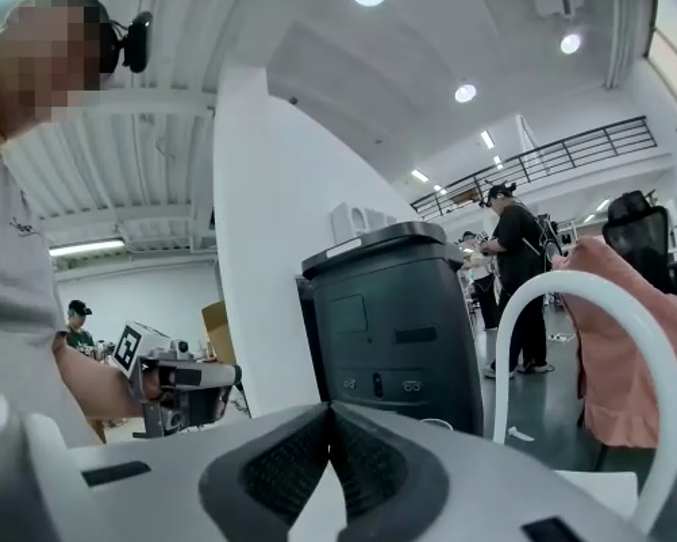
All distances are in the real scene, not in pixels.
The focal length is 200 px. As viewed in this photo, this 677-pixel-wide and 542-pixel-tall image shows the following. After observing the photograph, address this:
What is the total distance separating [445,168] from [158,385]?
660.8 centimetres

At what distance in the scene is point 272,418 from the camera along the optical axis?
77mm

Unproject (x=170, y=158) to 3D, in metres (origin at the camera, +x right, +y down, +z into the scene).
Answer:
(-1.634, -1.172, 1.597)

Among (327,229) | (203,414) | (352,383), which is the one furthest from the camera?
(327,229)

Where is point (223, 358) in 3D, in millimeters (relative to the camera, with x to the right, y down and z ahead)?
(-959, 708, 1456)

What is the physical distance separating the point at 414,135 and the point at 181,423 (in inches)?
216.12

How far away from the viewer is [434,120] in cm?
389.8

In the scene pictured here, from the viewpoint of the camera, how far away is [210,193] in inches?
80.00

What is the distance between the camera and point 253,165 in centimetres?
79.3

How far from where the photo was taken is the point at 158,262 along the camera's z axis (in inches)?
116.52

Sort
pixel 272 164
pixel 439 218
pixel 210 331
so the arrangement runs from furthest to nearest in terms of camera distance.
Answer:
1. pixel 439 218
2. pixel 210 331
3. pixel 272 164

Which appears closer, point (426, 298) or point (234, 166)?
point (426, 298)

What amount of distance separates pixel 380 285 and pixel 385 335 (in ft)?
0.507

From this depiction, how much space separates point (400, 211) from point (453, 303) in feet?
9.559

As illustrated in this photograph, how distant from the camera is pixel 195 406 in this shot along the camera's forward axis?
0.675 feet

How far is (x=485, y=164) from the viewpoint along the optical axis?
175.59 inches

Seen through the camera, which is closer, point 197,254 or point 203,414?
point 203,414

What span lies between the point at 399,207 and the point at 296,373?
3.104 meters

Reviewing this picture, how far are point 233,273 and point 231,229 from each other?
0.161m

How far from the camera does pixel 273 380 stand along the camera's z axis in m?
0.611

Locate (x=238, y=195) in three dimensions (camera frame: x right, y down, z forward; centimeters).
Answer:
(-37.0, -29.2, 71.3)

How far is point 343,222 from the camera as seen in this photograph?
2113mm
